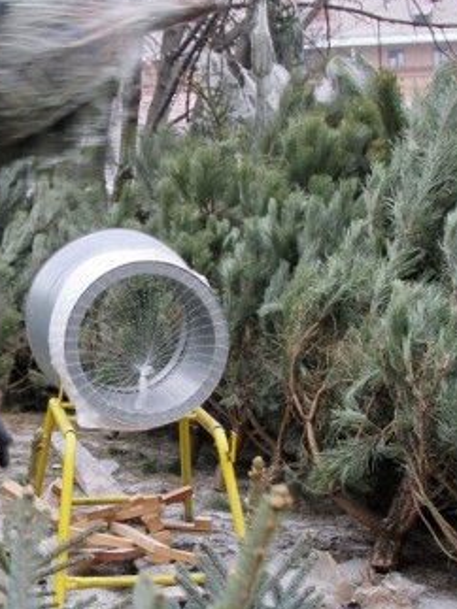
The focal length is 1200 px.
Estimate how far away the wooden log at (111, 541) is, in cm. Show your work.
Edge pixels: (87, 540), (132, 544)
Real size ≈ 20.0 cm
Size in the image = √((132 − 87)² + (544 − 540)²) = 45 px
Distance = focal length × real size / size in the image = 1200 × 20.0 / 45 = 533.3 cm
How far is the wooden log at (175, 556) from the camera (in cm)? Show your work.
Edge pixels: (146, 557), (197, 559)
Real size ≈ 22.1 cm
Size in the image = √((197 − 146)² + (559 − 557)²) = 51 px
Distance = focal length × real size / size in the image = 1200 × 22.1 / 51 = 520.0 cm
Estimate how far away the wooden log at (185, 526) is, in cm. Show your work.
Edge pixels: (163, 525), (212, 525)
Real size ≈ 23.8 cm
Size in the image = 212 − 163 = 49 px
Distance = focal length × real size / size in the image = 1200 × 23.8 / 49 = 582.9 cm
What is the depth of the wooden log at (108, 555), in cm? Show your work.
Edge pixels: (83, 557), (142, 554)
Real size ≈ 25.8 cm
Size in the image = √((142 − 83)² + (557 − 554)²) = 59 px
Distance = focal length × real size / size in the image = 1200 × 25.8 / 59 = 524.7 cm
